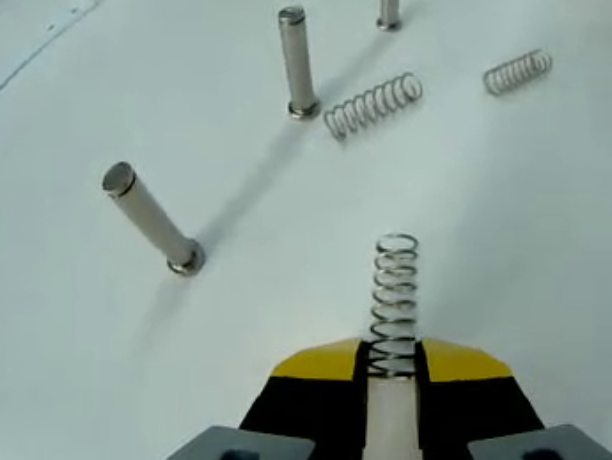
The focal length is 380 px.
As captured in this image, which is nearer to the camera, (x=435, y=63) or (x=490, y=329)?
(x=490, y=329)

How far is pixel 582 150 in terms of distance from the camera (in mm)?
153

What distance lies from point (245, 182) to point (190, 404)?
0.325ft

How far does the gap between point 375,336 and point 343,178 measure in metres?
0.07

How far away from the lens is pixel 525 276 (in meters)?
0.13

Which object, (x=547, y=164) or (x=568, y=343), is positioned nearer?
(x=568, y=343)

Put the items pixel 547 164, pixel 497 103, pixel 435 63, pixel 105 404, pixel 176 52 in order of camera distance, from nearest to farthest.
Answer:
pixel 105 404, pixel 547 164, pixel 497 103, pixel 435 63, pixel 176 52

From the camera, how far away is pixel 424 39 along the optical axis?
0.690 ft

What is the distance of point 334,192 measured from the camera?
6.38 inches

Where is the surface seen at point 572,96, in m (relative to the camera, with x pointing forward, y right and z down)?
(0.173, 0.157, -0.077)

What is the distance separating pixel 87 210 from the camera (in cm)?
17.7

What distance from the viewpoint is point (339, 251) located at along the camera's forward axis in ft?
0.49

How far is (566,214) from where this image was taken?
0.14m

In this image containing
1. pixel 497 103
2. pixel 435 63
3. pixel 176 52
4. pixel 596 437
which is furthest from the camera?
pixel 176 52

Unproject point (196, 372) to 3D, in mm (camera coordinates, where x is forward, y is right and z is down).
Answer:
(132, -43, 54)

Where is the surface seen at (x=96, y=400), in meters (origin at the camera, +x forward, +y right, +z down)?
(0.129, -0.091, 0.073)

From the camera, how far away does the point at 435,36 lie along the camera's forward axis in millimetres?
211

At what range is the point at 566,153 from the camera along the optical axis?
6.06 inches

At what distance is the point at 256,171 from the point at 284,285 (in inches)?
2.27

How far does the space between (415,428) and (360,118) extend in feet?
0.46

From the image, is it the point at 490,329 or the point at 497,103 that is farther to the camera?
the point at 497,103

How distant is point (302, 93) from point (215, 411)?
14.5 centimetres

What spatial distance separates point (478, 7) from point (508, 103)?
0.375 feet
